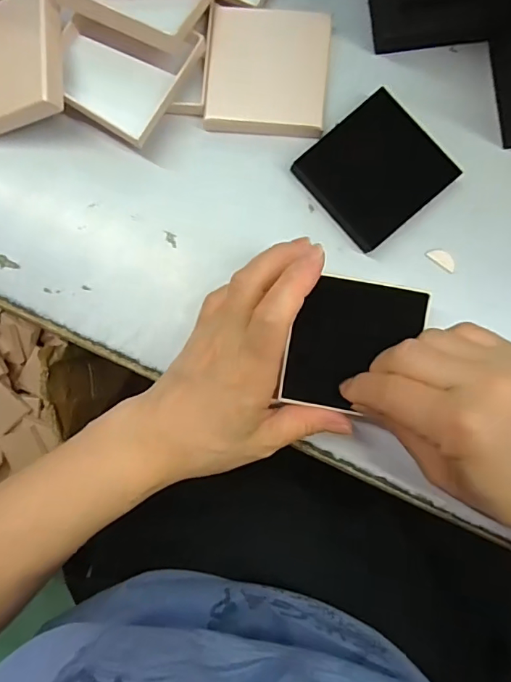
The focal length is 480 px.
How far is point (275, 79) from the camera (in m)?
0.30
